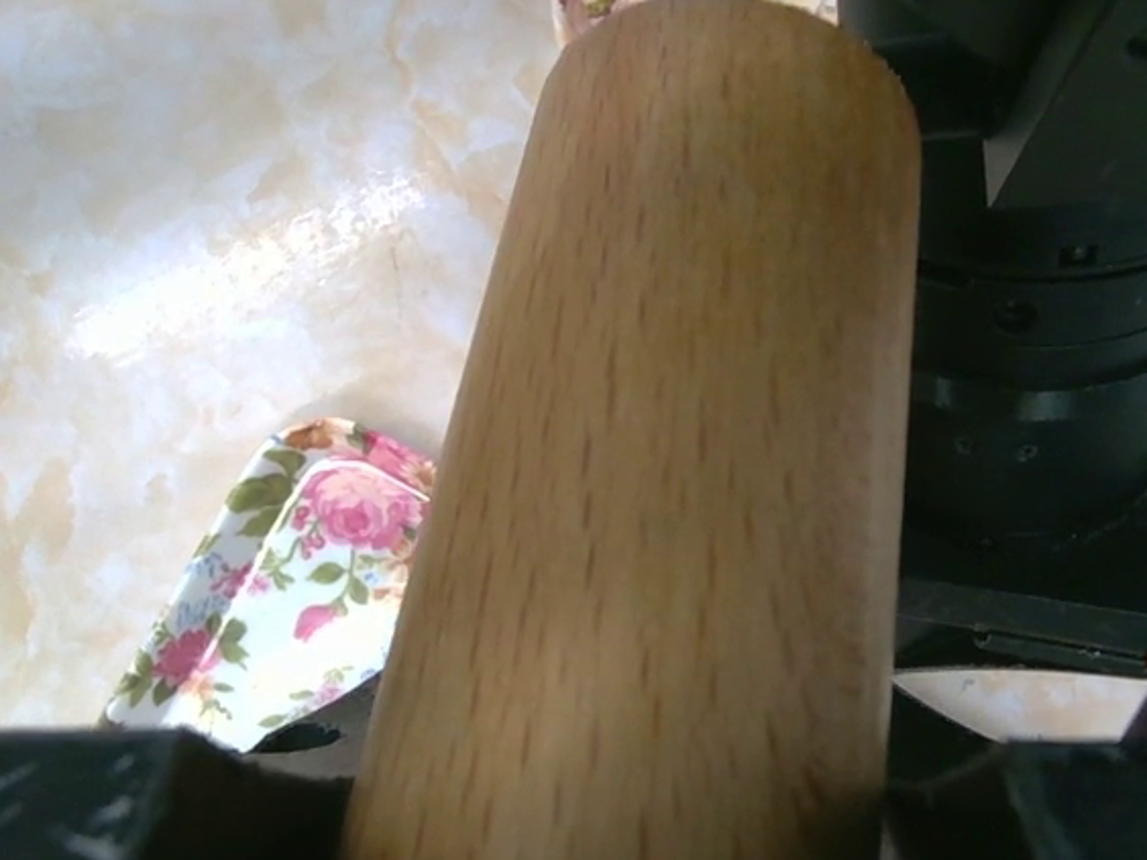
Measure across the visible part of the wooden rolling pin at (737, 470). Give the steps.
Real size ≈ 4.3 cm
Opposite edges: (444, 451), (901, 481)
Apparent size = √((901 − 444)² + (481 − 451)²) = 458 px
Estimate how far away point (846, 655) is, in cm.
7.3
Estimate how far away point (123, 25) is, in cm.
26.4
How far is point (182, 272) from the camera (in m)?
0.259
